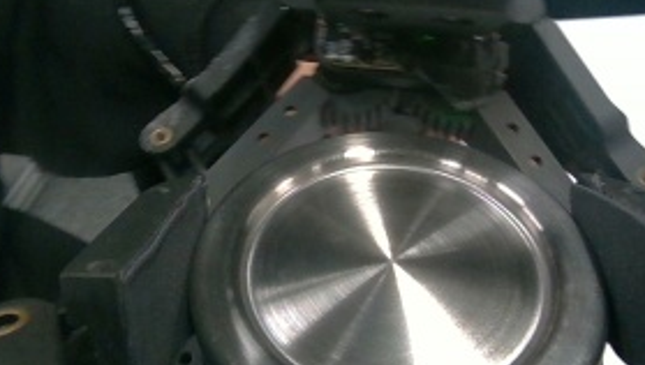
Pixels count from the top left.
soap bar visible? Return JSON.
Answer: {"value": false}
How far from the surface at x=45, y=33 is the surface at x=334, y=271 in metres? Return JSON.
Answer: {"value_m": 0.262}
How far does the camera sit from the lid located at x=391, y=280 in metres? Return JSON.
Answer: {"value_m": 0.079}
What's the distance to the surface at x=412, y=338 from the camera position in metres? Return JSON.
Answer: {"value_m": 0.074}
